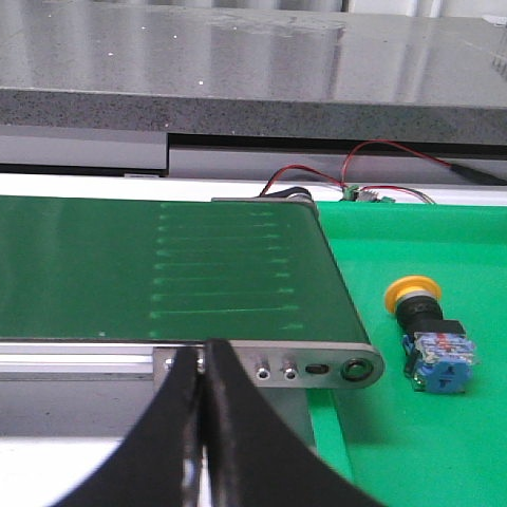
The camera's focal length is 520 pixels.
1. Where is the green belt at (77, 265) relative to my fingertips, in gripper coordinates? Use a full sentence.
The fingertips will meet the green belt at (77, 265) after a gripper-frame move of 7.7 centimetres left, 5.2 centimetres down and 18.8 centimetres forward.
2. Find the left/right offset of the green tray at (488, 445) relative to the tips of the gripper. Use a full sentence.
The side-to-side move that centers the gripper on the green tray at (488, 445) is 15.7 centimetres right.
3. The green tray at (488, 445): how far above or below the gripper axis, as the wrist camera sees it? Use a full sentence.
For the arm to point straight at the green tray at (488, 445), its up/down shift in the gripper's own frame is 13.8 centimetres down.
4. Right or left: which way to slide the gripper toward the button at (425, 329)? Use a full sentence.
To line up with the button at (425, 329), the gripper must shift right.
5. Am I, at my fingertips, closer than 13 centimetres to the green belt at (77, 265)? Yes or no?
no
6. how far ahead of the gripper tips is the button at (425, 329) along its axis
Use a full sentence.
The axial distance from the jaws to the button at (425, 329) is 19.5 centimetres.
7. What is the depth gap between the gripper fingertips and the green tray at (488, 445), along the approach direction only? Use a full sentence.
Counting only the direction the gripper points, the green tray at (488, 445) is ahead of the jaw tips by 13.7 centimetres.
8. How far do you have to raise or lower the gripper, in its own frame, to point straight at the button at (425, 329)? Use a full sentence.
The gripper's vertical error to the button at (425, 329), expressed in its own frame, is 9.8 centimetres down.
